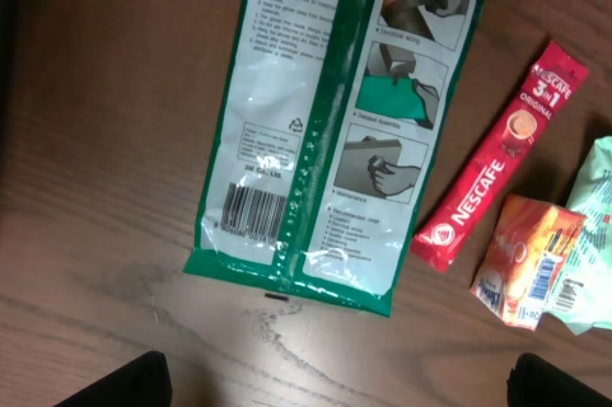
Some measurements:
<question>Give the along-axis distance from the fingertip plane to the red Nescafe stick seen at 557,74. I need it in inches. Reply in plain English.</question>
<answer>For the fingertips to be even with the red Nescafe stick seen at 557,74, the arm must advance 7.8 in.</answer>
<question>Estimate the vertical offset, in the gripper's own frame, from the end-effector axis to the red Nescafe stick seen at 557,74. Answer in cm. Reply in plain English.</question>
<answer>The up/down move of the end effector in its own frame that lines it up with the red Nescafe stick seen at 557,74 is 4.7 cm up.</answer>
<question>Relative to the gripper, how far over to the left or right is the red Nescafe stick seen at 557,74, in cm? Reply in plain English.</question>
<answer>Compared with the fingertips, the red Nescafe stick seen at 557,74 sits off to the side by 13.6 cm right.</answer>
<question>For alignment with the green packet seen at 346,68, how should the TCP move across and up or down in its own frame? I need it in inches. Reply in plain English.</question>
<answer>The in-plane displacement from the gripper axis to the green packet seen at 346,68 amounts to 0.2 in right and 2.0 in up.</answer>
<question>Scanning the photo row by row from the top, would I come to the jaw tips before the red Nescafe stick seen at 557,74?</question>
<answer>No.</answer>
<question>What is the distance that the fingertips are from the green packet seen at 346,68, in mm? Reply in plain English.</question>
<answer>The Euclidean distance from the gripper fingertips to the green packet seen at 346,68 is 191 mm.</answer>
